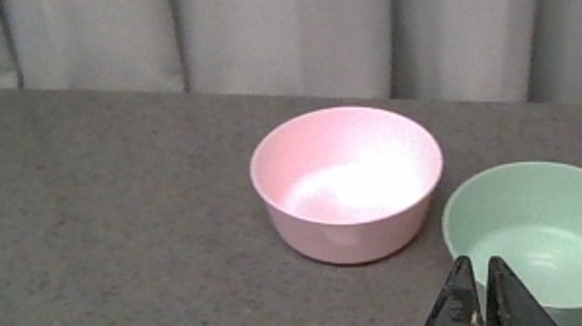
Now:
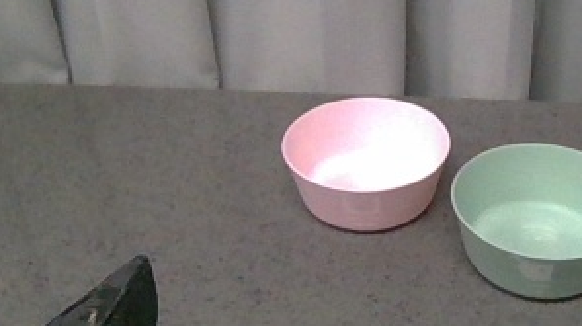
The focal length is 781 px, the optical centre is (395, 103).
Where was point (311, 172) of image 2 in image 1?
[284, 200]
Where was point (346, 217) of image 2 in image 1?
[325, 249]
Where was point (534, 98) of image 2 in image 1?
[533, 100]
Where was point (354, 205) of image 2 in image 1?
[333, 237]
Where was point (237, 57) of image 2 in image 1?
[204, 58]
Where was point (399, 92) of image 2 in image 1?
[384, 94]
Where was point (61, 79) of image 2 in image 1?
[9, 82]
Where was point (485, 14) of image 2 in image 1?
[479, 9]
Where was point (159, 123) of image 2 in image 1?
[117, 135]
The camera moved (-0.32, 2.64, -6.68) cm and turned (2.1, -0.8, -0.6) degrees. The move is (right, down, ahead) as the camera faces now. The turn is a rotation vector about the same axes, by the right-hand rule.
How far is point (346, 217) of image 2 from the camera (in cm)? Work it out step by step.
In image 1: (325, 249)
Lens distortion: small
Corrected for the turn = (325, 249) rotated by (-2.1, 0.8, 0.6) degrees = (334, 278)
Disparity in y = 278 - 217 = 61 px
Pixels from centre = 278 - 103 = 175 px
Depth = (focal length * move down - pixels from centre * move ahead) / disparity = (781 * 2.64 - 175 * (-6.68)) / 61 = (2061.84 - (-1169)) / 61 = 3230.84 / 61 = 53.0 cm
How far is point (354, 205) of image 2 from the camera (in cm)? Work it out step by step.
In image 1: (333, 237)
Lens distortion: small
Corrected for the turn = (333, 237) rotated by (-2.1, 0.8, 0.6) degrees = (342, 266)
Disparity in y = 266 - 205 = 61 px
Pixels from centre = 266 - 103 = 163 px
Depth = (focal length * move down - pixels from centre * move ahead) / disparity = (781 * 2.64 - 163 * (-6.68)) / 61 = (2061.84 - (-1088.84)) / 61 = 3150.68 / 61 = 51.7 cm
